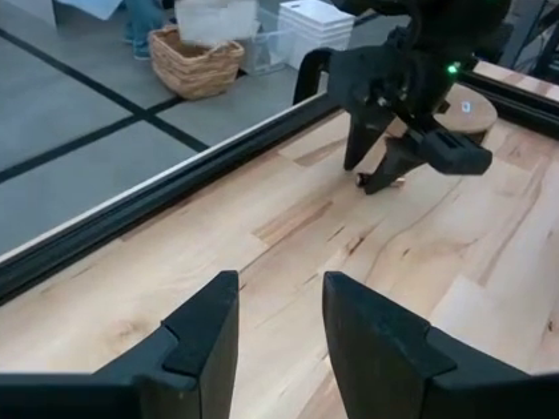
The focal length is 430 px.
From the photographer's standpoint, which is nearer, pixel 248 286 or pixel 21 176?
pixel 248 286

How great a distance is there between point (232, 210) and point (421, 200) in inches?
7.93

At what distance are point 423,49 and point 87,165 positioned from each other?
1963mm

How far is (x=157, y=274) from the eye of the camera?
343 millimetres

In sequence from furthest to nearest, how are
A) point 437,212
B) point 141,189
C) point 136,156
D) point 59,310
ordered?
point 136,156
point 437,212
point 141,189
point 59,310

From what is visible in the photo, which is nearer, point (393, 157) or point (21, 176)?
point (393, 157)

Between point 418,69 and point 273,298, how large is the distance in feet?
0.70

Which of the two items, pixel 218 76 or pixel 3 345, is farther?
pixel 218 76

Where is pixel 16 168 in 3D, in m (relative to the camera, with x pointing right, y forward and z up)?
(-1.238, 1.928, 0.196)

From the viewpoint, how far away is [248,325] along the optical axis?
1.044 feet

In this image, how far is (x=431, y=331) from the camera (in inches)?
2.95

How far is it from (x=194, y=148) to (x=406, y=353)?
2241 mm

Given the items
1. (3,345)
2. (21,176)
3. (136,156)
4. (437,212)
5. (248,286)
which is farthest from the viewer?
(136,156)

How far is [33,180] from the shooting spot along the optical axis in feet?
6.17

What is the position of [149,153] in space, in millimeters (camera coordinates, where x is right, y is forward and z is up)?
(-662, 2152, 284)

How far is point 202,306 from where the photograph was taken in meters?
0.08

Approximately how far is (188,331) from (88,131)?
8.006ft

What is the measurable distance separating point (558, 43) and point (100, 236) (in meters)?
3.49

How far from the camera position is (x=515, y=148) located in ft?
1.91

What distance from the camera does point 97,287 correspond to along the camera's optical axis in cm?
32.4

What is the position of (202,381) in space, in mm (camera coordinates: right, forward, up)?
(-11, 59, -24)

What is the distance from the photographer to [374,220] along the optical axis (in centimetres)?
43.3

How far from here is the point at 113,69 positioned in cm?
287.8
